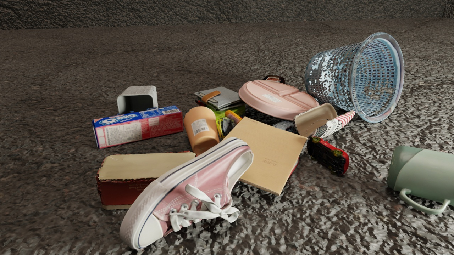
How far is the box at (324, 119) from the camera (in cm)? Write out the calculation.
Edges: (298, 133), (354, 110)
Actual size across the view ≈ 14.3 cm
Apparent size = √((354 − 298)² + (133 − 110)²) = 61 px
Focal length ≈ 330 px
Depth = focal length × actual size / apparent size = 330 × 14.3 / 61 = 77.4 cm
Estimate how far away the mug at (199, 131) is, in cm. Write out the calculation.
Edges: (194, 107), (208, 149)
Actual size across the view ≈ 9.9 cm
Apparent size = √((208 − 194)² + (149 − 107)²) = 44 px
Depth = focal length × actual size / apparent size = 330 × 9.9 / 44 = 74.2 cm
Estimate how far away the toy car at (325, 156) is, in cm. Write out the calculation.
Edges: (307, 143), (348, 167)
Actual size across the view ≈ 9.6 cm
Apparent size = √((348 − 307)² + (167 − 143)²) = 48 px
Depth = focal length × actual size / apparent size = 330 × 9.6 / 48 = 66.0 cm
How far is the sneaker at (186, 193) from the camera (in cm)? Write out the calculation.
Edges: (119, 236), (252, 161)
Actual size across the view ≈ 22.7 cm
Apparent size = √((252 − 119)² + (236 − 161)²) = 153 px
Depth = focal length × actual size / apparent size = 330 × 22.7 / 153 = 49.0 cm
